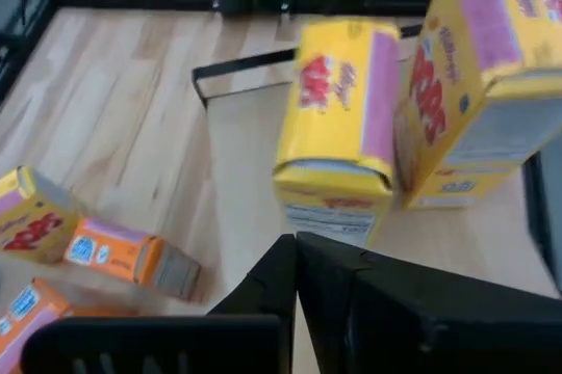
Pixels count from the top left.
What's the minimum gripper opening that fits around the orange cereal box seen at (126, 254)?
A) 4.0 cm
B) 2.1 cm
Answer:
A
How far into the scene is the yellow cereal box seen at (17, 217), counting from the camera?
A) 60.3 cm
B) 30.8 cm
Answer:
B
